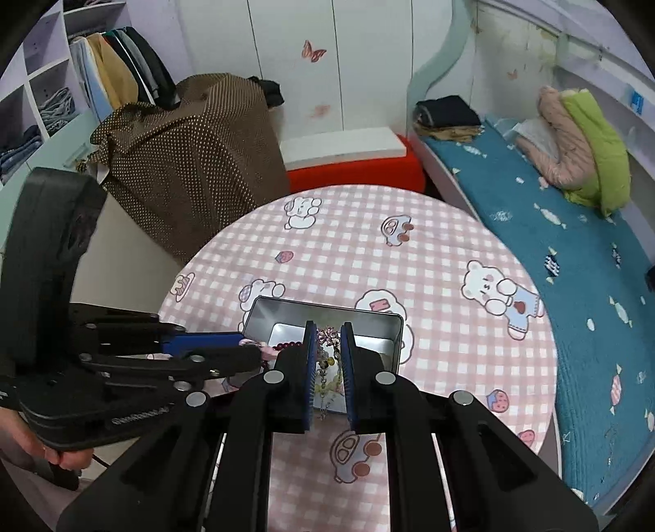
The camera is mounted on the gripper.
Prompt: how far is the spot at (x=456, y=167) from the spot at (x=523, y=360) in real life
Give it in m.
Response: That's roughly 0.933 meters.

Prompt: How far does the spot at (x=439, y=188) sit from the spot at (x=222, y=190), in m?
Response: It's about 0.926 meters.

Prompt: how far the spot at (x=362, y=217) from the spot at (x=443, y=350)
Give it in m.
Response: About 0.232 meters.

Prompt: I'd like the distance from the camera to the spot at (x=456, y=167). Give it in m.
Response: The camera is 0.918 meters from the spot at (x=456, y=167).

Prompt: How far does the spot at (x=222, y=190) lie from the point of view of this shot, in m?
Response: That's 0.679 meters.

